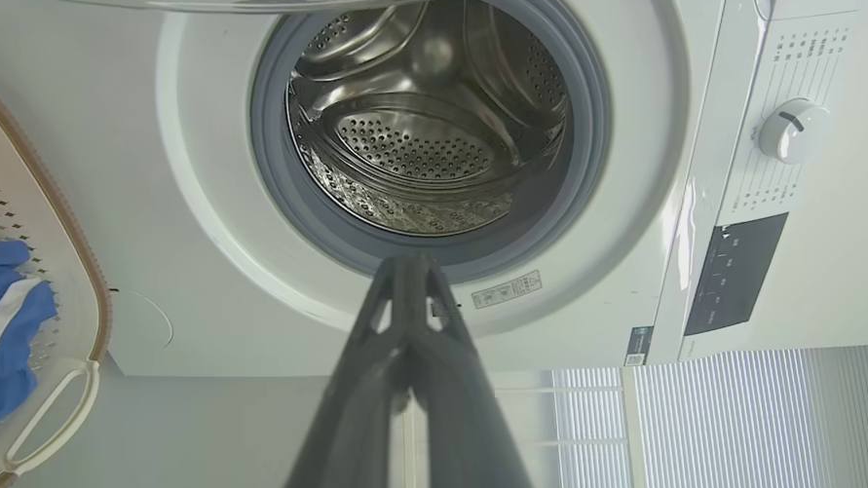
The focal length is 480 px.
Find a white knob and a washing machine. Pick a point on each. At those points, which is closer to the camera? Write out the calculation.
White knob: at (798, 124), depth ≈ 42.5 cm
Washing machine: at (321, 85), depth ≈ 82.1 cm
Compare the depths: 42.5 < 82.1
Closer: white knob
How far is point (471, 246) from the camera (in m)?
0.554
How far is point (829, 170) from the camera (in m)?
0.474
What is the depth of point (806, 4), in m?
0.379
